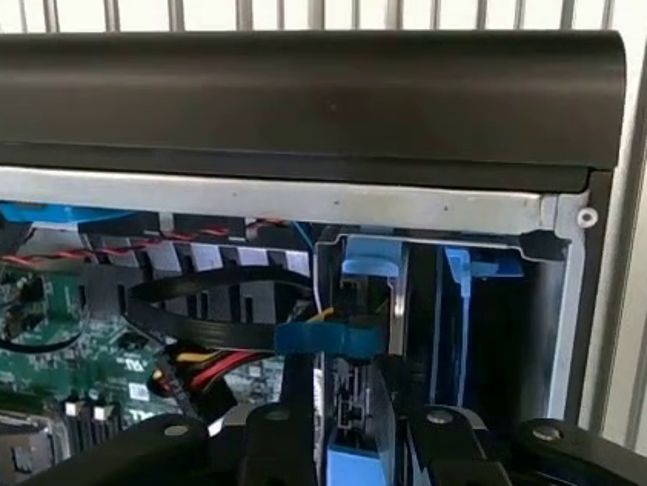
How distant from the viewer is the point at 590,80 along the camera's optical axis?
0.460ft

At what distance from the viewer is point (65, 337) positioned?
38.9 centimetres

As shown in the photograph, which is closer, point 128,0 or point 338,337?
point 338,337

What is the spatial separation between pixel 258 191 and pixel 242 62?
1.37 inches

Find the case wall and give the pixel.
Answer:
(567, 305)

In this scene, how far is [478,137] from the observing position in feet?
0.484

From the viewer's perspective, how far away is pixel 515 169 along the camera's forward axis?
0.149 m

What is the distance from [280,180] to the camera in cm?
16.3

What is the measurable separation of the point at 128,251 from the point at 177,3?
0.487 feet

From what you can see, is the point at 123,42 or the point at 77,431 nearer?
the point at 123,42

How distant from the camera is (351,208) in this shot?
6.33 inches

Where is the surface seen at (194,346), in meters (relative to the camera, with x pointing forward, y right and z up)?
(0.169, -0.036, -0.029)

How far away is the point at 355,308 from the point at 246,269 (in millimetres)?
78

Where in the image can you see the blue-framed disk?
(360, 443)

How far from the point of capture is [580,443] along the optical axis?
104 millimetres

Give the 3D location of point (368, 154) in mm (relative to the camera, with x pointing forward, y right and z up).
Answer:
(154, 11, 23)

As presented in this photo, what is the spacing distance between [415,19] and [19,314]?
301 mm

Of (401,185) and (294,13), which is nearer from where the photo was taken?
(401,185)

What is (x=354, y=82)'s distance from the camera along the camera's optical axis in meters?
0.150
